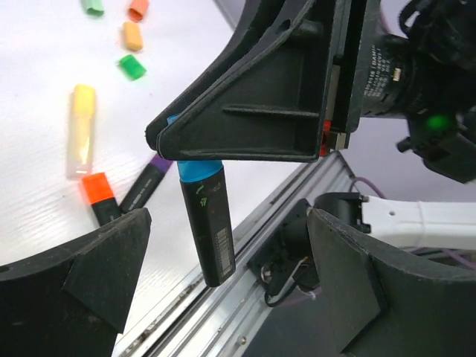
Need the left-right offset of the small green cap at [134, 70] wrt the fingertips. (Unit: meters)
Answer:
Approximately 0.145 meters left.
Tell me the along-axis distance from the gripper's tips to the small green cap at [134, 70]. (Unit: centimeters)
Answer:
30.7 centimeters.
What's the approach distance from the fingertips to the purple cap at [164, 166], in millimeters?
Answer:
Looks like 180 millimeters.
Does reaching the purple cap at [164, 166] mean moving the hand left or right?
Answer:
Left.
